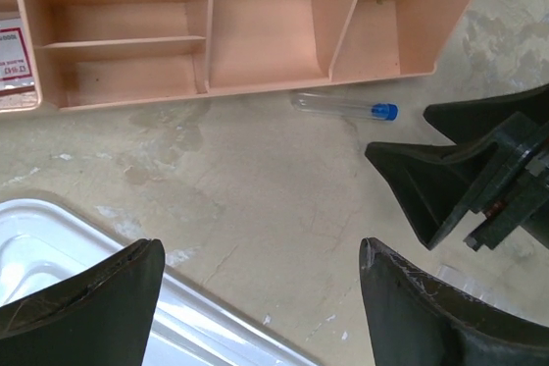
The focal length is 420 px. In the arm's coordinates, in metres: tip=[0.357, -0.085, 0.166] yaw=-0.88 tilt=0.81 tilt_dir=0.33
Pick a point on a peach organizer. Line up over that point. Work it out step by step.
Peach organizer: pixel (167, 20)
Going straight down, the gripper lands at: (192, 195)
Offset right in the image ≈ -0.016 m
Offset up in the image ≈ 0.112 m
Image right, in the arm's axes = (cos(yaw), sin(yaw)) = (cos(-0.88), sin(-0.88)) = (0.637, -0.771)
Image up, in the arm's axes = (-sin(yaw), cos(yaw)) = (0.771, 0.637)
Move = offset right × image right + offset up × image up = -0.016 × (0.637, -0.771) + 0.112 × (0.771, 0.637) = (0.076, 0.084) m
Goal = tip + move = (0.357, -0.085) + (0.076, 0.084) = (0.433, -0.001) m
Distance to move = √(0.076² + 0.084²) = 0.113 m
Lined up before moving (within 0.02 m)? 0.113 ≥ 0.02, so no
